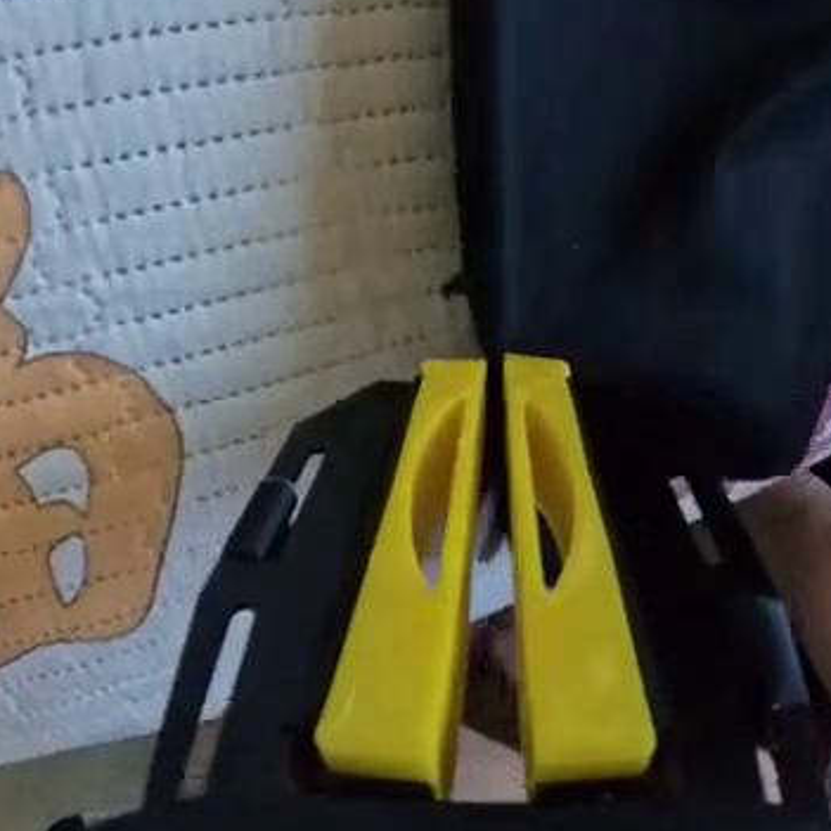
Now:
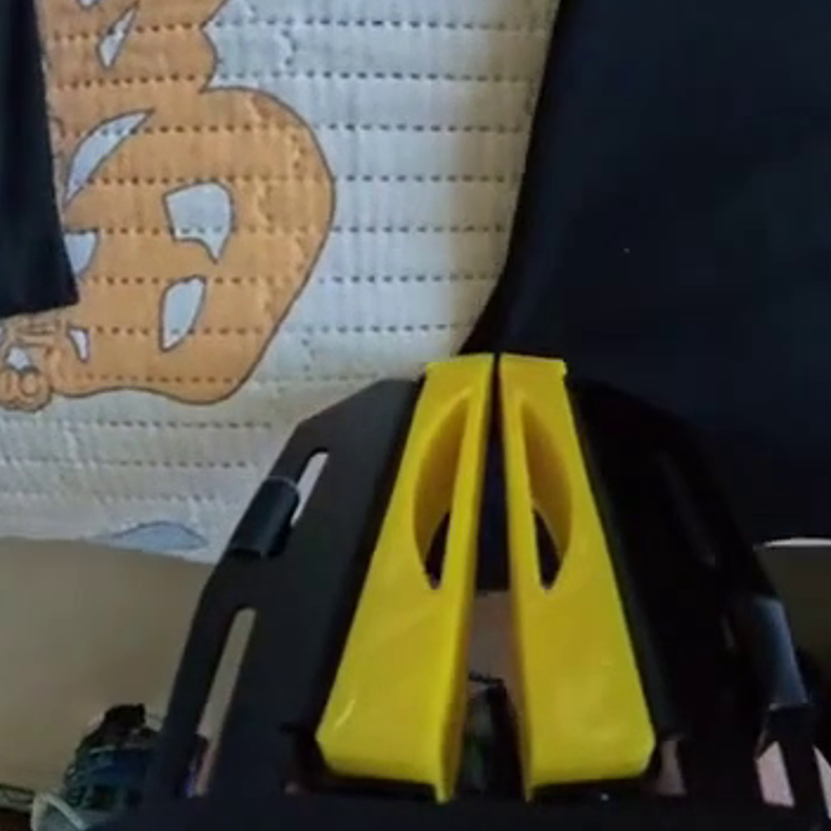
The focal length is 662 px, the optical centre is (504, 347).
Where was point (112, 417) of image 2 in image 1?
[39, 672]
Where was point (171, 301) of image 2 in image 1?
[57, 562]
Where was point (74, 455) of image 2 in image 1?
[15, 711]
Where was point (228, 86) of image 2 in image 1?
[44, 354]
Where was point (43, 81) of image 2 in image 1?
out of view
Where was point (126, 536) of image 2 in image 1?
[79, 749]
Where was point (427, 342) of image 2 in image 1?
hidden
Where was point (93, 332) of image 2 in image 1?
out of view
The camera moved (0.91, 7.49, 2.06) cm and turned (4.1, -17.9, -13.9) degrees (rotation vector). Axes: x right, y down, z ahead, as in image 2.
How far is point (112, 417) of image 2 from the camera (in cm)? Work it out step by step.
Same point in image 1: (39, 672)
Lens distortion: too large to triangulate
Estimated depth ≈ 22.4 cm
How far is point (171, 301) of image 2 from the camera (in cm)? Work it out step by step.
Same point in image 1: (57, 562)
Lens distortion: too large to triangulate
Estimated depth ≈ 21.5 cm
